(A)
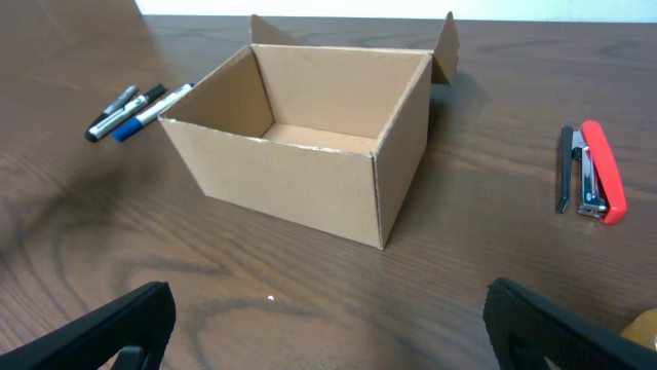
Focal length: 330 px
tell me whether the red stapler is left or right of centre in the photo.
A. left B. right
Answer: B
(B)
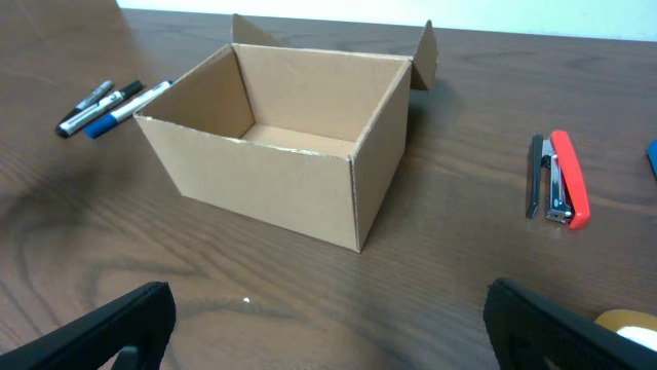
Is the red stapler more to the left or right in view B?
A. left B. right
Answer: B
